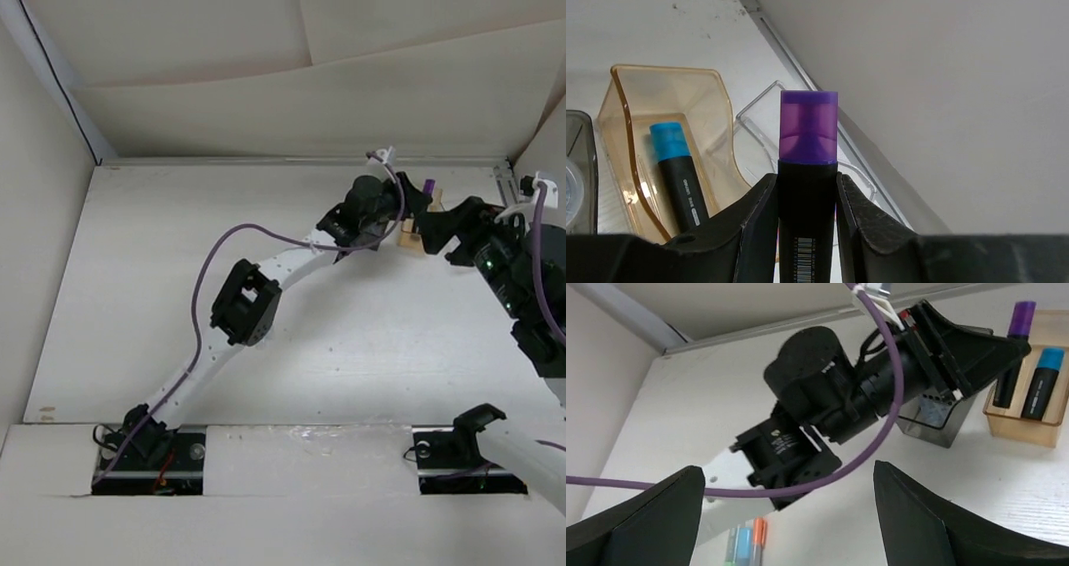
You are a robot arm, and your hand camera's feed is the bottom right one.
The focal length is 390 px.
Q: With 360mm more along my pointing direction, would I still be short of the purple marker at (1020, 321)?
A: no
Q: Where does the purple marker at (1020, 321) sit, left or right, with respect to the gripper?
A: right
